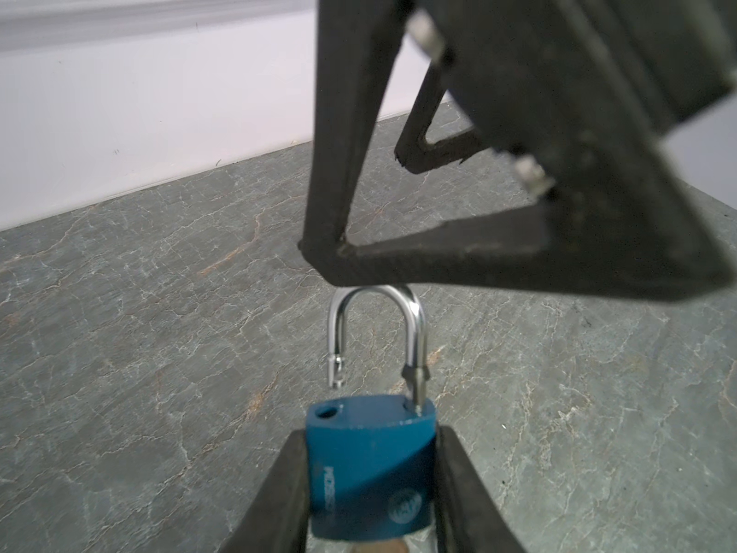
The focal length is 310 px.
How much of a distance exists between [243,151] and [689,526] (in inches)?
25.18

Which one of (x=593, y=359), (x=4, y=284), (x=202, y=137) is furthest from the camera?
(x=202, y=137)

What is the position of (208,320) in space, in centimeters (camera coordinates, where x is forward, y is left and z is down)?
(32.8, 16.9, 4.3)

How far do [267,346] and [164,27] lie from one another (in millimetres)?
397

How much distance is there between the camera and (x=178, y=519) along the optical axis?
0.230 meters

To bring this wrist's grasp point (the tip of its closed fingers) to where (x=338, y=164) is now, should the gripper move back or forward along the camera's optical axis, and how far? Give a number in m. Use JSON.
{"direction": "back", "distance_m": 0.034}

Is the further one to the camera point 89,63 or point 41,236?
point 41,236

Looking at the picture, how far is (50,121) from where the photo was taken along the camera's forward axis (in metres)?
0.381

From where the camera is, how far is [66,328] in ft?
1.046

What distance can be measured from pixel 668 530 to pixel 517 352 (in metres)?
0.151

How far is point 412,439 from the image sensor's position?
0.277ft

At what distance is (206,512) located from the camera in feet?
0.764

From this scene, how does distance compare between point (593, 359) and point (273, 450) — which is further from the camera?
point (593, 359)

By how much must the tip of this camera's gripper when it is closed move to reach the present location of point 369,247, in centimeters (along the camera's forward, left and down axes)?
(-1.8, -0.2, -5.6)

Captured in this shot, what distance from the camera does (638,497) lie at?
24.6cm

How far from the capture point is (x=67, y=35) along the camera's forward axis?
13.67 inches

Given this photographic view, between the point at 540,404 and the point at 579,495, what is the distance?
0.065m

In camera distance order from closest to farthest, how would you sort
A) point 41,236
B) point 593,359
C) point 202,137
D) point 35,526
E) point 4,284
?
1. point 35,526
2. point 593,359
3. point 4,284
4. point 41,236
5. point 202,137

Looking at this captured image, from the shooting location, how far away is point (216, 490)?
24.1 cm

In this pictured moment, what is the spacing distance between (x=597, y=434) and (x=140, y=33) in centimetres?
63.7

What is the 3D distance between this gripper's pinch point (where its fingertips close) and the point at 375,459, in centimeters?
1.2

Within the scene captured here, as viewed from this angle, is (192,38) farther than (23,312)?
Yes

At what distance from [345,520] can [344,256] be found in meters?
0.069

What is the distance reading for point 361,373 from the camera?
0.298 metres

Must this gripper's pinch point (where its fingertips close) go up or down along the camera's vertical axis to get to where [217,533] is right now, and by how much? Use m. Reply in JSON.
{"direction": "down", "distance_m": 0.124}

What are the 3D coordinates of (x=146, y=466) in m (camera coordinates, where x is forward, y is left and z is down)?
(0.249, 0.178, 0.142)

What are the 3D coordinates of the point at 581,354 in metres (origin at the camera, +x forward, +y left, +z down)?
(0.315, -0.213, 0.073)
